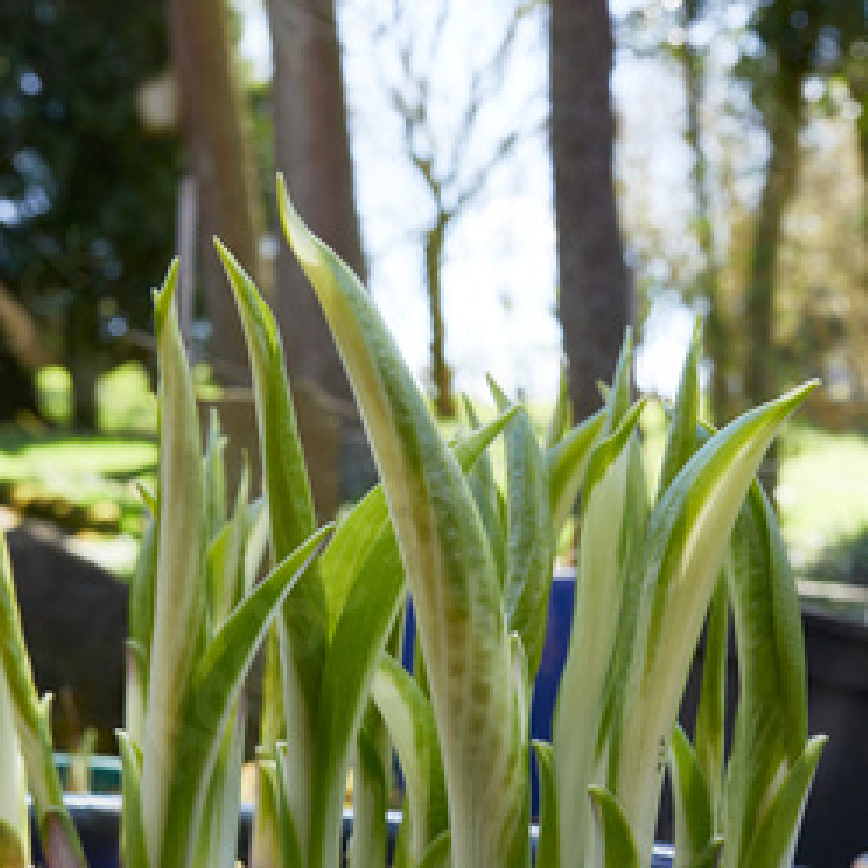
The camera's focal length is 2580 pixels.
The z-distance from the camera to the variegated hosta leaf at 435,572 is 64.1 centimeters.
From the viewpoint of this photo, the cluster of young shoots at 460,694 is 65.1 centimeters away.
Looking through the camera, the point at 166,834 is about 67.2 centimeters away.
